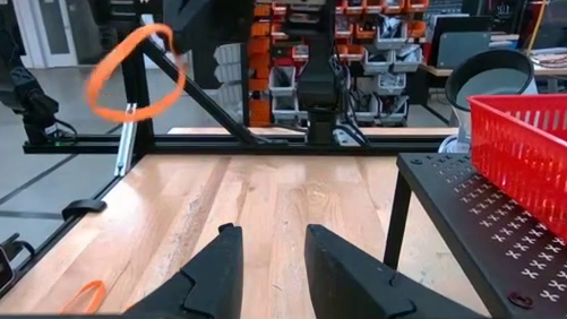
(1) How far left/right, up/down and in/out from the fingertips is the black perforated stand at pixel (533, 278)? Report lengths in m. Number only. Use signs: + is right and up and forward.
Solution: (0.137, -0.055, 0.056)
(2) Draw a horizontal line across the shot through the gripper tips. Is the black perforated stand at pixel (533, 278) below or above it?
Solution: below
